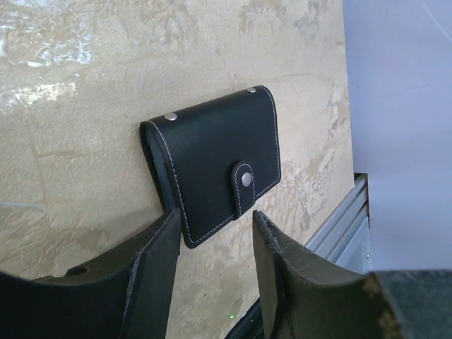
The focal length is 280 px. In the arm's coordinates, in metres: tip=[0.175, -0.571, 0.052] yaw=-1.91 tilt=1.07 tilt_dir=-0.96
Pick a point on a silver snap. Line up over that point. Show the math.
Silver snap: at (247, 178)
Spot straight below the gripper: (193, 212)
Offset right in the picture ≈ 0.040 m
Offset up in the picture ≈ 0.018 m
Picture right, in the arm's axes = (cos(yaw), sin(yaw)) = (cos(-1.91), sin(-1.91)) = (-0.333, -0.943)
Picture up, in the arm's axes = (-sin(yaw), cos(yaw)) = (0.943, -0.333)
Move = offset right × picture right + offset up × picture up = 0.040 × (-0.333, -0.943) + 0.018 × (0.943, -0.333) = (0.004, -0.044) m
Goal = tip + move = (0.175, -0.571) + (0.004, -0.044) = (0.179, -0.615) m
Distance to move = √(0.004² + (-0.044)²) = 0.044 m
Lined up before the move (within 0.02 m)? 0.044 ≥ 0.02, so no
